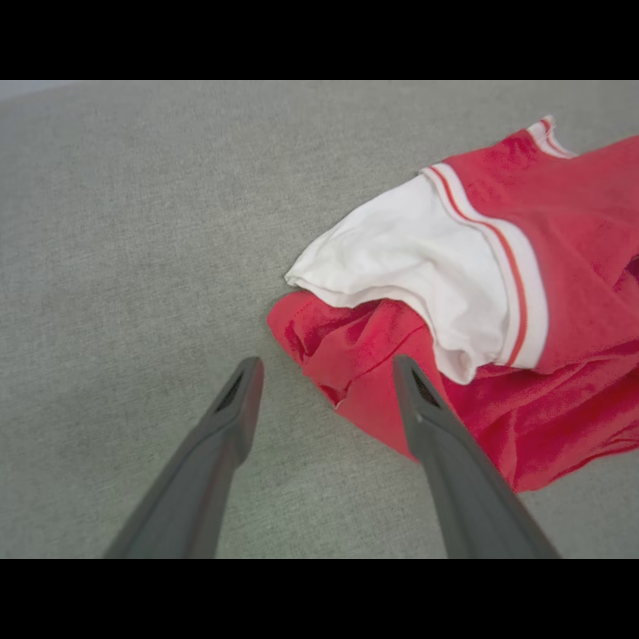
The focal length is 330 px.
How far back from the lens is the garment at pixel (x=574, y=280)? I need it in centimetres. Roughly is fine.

Around 14 cm.

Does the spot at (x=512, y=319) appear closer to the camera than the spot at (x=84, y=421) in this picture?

Yep.

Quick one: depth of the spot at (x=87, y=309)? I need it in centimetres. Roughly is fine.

Around 19 cm.

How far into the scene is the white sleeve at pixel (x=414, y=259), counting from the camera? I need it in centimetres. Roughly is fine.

Around 15 cm.

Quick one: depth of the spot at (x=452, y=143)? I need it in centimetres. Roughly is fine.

Around 22 cm.

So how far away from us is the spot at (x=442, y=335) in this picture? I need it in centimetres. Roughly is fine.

Around 15 cm.

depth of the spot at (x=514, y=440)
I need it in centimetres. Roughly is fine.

Around 15 cm.

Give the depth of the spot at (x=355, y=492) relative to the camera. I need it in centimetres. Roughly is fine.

Around 17 cm.

